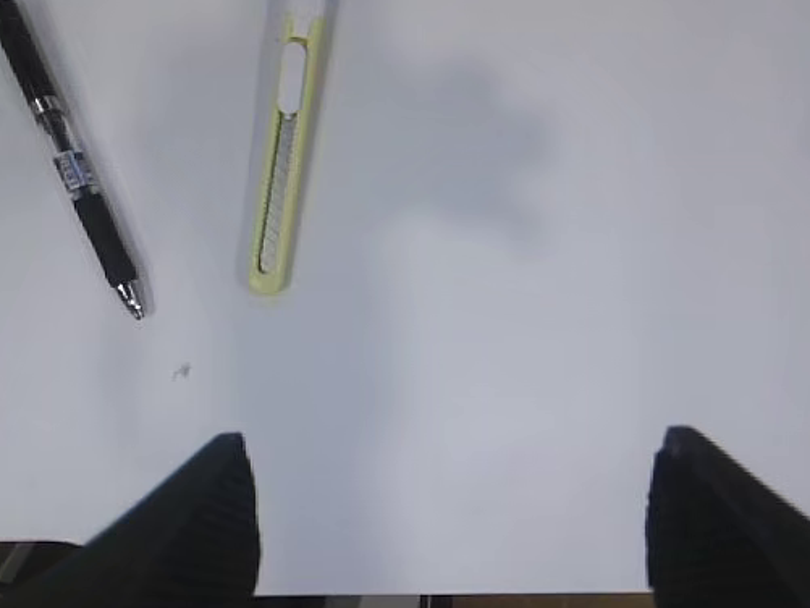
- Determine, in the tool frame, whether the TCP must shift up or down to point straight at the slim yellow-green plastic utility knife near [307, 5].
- The gripper should go up.
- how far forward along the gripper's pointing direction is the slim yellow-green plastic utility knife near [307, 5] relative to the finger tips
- Estimated 24.0 centimeters.
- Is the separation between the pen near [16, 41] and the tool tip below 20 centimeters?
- no
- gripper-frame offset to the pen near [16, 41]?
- It's 16.7 centimeters to the left, 3.1 centimeters up and 23.4 centimeters forward in the gripper's frame.
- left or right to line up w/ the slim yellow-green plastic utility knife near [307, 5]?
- Easy: left.
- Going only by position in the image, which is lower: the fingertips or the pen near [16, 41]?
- The fingertips are lower in the image.
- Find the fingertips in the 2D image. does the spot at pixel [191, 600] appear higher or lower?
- In the 2D image, the spot at pixel [191, 600] appears lower than the fingertips.
